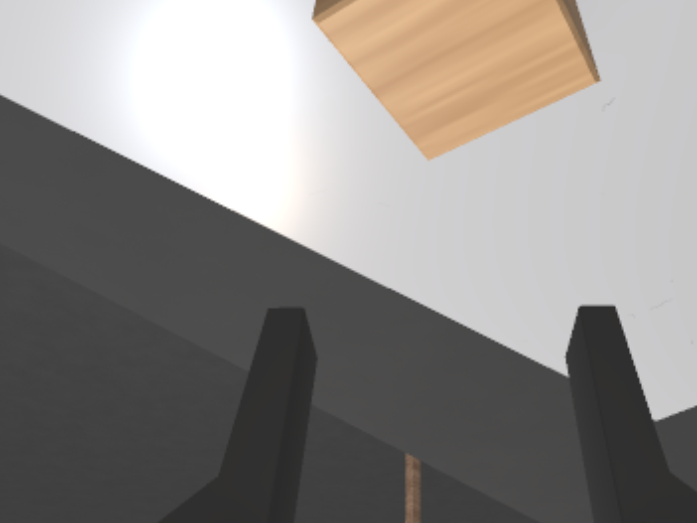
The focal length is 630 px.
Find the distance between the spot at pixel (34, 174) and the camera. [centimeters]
Roughly 29.4 cm.
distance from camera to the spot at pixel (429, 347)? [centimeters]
Roughly 38.7 cm.
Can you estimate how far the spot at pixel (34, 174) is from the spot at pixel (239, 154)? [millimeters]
Roughly 92 mm.
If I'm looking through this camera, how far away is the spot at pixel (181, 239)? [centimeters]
Roughly 32.2 cm.
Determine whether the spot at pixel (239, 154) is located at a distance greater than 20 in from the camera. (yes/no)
No.
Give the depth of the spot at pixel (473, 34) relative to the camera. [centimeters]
Roughly 15.6 cm.
